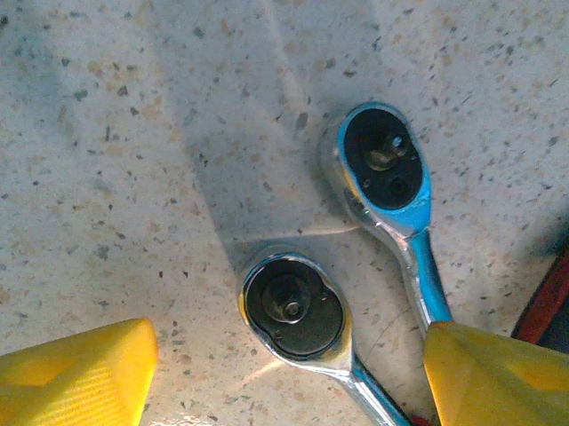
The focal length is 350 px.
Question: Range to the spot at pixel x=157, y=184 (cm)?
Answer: 9.9 centimeters

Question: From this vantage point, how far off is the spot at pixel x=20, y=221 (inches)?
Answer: 3.7 inches

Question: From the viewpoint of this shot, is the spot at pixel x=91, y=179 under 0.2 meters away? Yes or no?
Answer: yes

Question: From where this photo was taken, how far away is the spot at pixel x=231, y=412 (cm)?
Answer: 11.2 centimeters

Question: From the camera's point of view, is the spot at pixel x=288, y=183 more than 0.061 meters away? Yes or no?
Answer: yes

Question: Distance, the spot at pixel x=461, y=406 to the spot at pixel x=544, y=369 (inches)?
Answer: 0.7 inches

